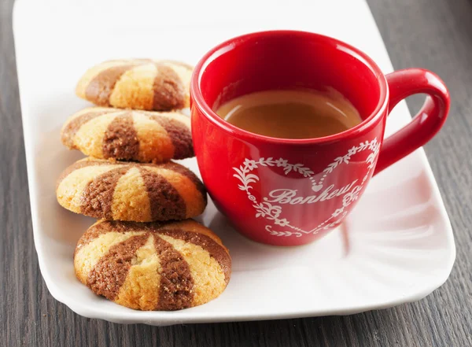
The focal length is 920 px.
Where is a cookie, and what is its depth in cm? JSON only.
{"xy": [153, 263], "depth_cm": 28.4}
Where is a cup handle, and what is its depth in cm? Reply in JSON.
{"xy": [419, 120], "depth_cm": 31.1}
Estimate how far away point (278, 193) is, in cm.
28.9
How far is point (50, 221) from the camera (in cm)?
30.6
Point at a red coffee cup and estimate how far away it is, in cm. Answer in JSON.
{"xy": [308, 165], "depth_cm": 27.9}
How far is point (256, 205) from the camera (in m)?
0.297
